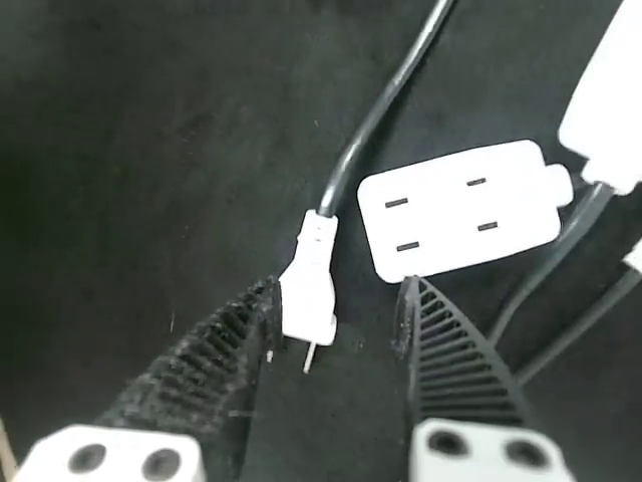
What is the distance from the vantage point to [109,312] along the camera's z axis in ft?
0.485

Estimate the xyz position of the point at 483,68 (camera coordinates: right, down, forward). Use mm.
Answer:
(42, -48, 126)

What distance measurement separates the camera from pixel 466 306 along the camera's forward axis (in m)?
0.141

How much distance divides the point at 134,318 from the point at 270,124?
3.02 inches

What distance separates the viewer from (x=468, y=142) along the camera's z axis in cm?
13.0

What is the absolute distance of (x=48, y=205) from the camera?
0.141m

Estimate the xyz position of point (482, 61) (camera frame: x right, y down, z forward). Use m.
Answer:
(0.042, -0.050, 0.126)

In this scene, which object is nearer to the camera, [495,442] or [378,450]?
[495,442]

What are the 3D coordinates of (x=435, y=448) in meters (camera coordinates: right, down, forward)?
(0.017, 0.034, 0.075)

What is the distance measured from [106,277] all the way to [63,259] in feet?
0.048

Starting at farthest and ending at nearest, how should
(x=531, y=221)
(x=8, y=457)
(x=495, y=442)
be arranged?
(x=8, y=457) → (x=531, y=221) → (x=495, y=442)

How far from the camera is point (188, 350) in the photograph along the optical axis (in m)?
0.100

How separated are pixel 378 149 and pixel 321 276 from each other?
4.1 cm

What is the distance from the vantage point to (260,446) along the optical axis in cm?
15.5

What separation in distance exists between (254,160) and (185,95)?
27mm

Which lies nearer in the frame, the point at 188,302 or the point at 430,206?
the point at 430,206

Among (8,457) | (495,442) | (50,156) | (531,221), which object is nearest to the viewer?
(495,442)

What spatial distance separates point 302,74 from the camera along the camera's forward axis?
0.423 ft

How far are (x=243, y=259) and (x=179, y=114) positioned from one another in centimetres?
4.7

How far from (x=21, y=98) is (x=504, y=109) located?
141 millimetres

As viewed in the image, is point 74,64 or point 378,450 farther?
point 378,450

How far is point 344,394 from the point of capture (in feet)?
0.490

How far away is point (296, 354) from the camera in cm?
14.7
